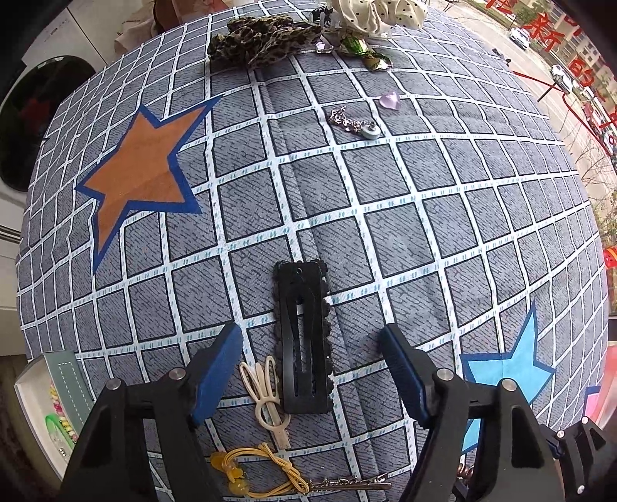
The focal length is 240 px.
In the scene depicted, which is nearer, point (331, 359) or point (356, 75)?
point (331, 359)

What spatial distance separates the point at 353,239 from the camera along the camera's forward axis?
129 millimetres

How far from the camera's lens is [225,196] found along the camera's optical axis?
0.14 metres

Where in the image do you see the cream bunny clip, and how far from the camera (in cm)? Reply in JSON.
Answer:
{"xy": [266, 390], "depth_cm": 11.6}

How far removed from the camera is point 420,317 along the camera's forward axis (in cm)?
12.4

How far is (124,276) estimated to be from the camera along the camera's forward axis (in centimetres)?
12.7

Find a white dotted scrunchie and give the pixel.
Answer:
(381, 15)

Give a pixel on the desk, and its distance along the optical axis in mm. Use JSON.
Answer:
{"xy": [424, 216], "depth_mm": 132}

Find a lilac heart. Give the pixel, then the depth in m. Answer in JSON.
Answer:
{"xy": [390, 100], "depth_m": 0.144}

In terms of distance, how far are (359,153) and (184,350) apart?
0.531 ft

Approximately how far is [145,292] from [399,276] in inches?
6.13

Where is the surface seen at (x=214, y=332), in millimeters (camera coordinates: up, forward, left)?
(-39, 122, 54)

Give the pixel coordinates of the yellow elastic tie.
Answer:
(258, 471)

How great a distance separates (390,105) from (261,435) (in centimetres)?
24.2

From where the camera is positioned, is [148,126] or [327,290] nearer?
[327,290]

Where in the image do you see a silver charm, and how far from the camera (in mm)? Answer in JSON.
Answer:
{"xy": [355, 126], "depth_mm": 140}

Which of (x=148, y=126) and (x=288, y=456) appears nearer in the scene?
(x=288, y=456)

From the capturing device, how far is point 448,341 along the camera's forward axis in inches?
4.77

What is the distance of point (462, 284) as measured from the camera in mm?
126

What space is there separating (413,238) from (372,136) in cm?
7.2

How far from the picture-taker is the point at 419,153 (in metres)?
0.14

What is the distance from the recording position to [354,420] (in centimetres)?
11.5

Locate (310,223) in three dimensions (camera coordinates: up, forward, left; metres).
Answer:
(0.023, 0.132, 0.000)
